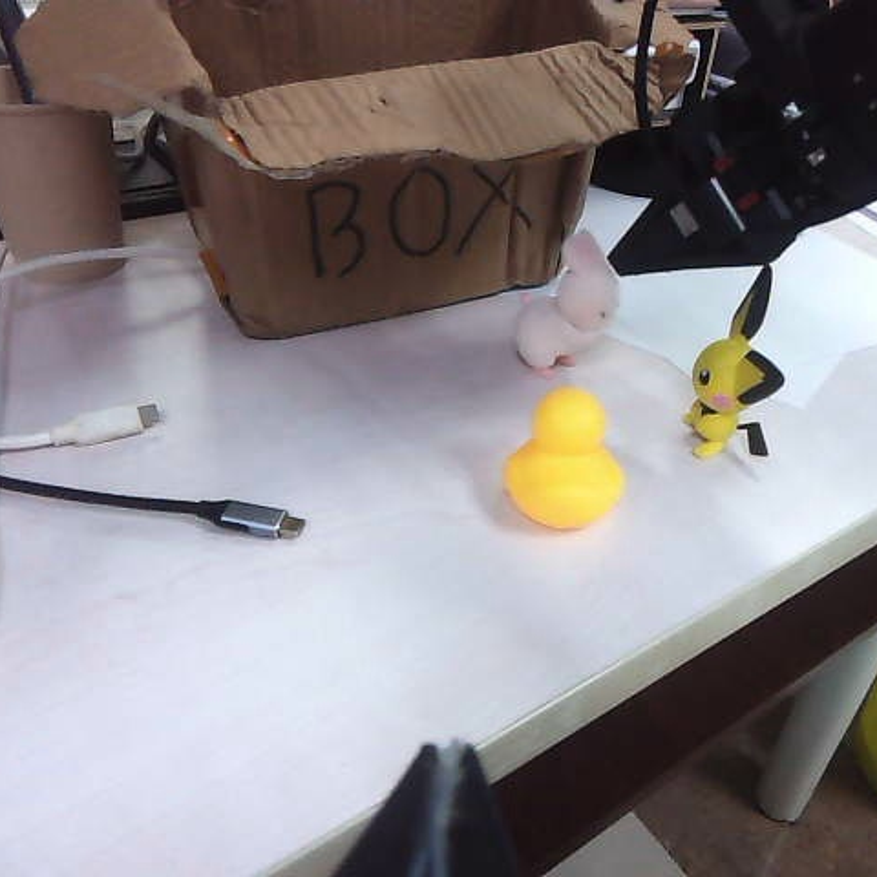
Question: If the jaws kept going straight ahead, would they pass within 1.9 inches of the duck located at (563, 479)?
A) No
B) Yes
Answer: A

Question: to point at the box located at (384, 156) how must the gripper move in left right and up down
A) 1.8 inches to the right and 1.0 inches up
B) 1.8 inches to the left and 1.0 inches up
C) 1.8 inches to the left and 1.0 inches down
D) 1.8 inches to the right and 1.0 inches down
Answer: B

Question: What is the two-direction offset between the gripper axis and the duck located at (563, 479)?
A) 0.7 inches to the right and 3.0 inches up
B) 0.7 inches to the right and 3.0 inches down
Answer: B

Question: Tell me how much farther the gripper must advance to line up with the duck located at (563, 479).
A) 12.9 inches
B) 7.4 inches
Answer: B

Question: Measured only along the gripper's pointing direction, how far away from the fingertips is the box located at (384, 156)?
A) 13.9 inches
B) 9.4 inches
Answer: B

